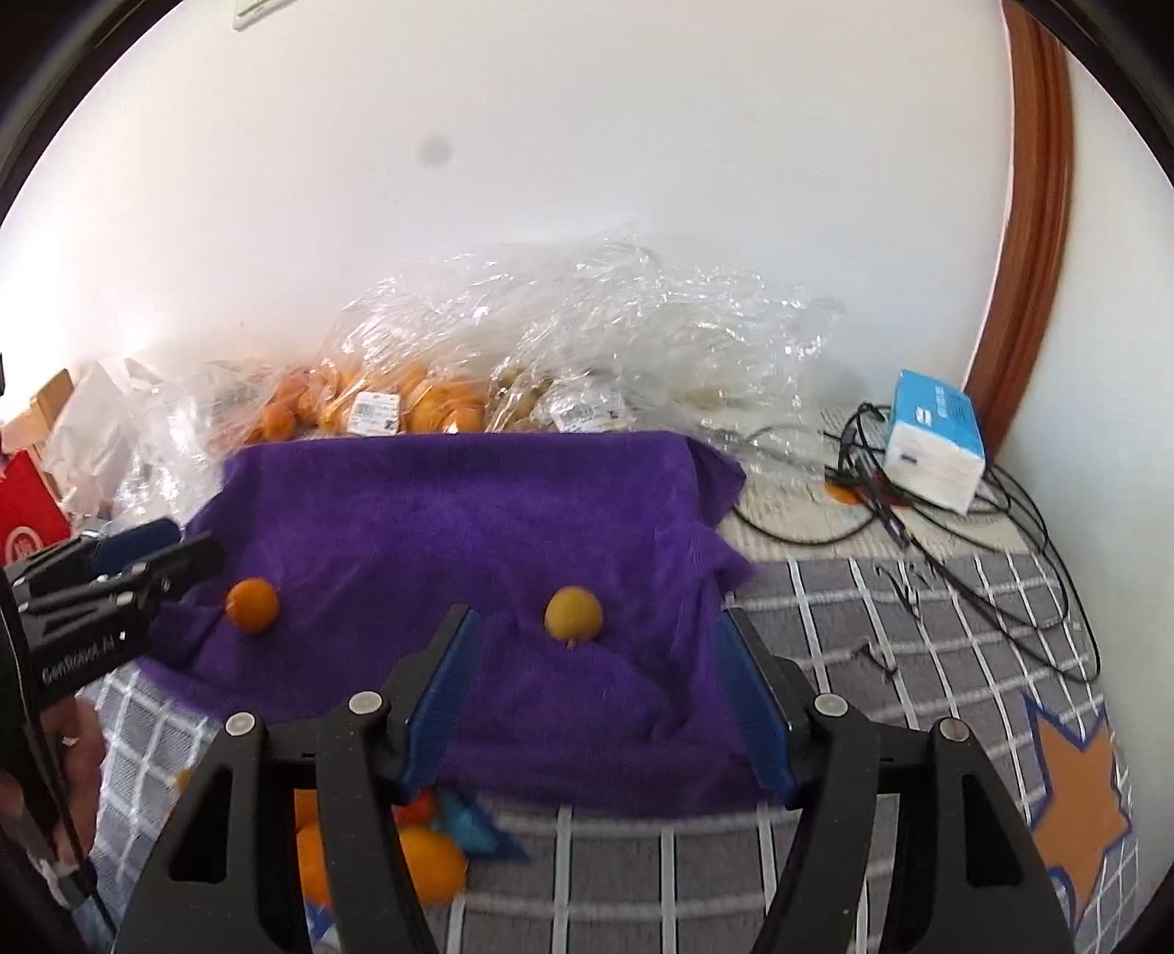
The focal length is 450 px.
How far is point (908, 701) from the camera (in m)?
0.172
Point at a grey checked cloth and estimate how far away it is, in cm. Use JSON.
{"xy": [918, 661], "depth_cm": 19.6}
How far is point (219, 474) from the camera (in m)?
0.270
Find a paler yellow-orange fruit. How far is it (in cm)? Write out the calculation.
Location: (573, 613)
Endpoints: (547, 603), (602, 628)
Apparent span = √((602 − 547)² + (628 − 603)²) = 60 px
Actual span ≈ 2.8 cm
Distance from the camera = focal length × actual span ÷ apparent span = 450 × 2.8 ÷ 60 = 21.0 cm
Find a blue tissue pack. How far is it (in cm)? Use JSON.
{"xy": [932, 441], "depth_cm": 27.6}
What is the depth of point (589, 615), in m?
0.207
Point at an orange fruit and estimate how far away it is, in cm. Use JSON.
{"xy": [252, 604], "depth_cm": 19.5}
